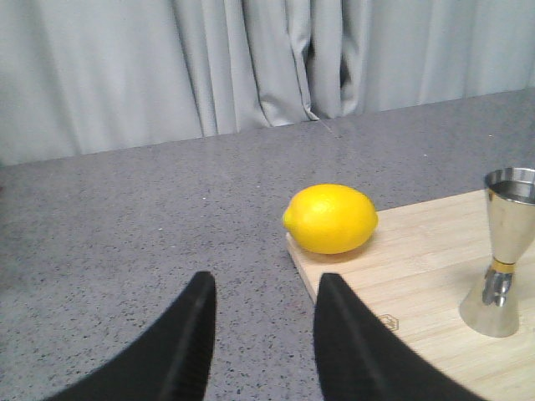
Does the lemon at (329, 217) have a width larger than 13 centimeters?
no
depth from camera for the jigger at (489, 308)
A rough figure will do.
around 30 centimeters
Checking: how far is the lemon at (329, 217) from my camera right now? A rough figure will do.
around 35 centimeters
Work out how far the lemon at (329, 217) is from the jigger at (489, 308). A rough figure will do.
around 13 centimeters
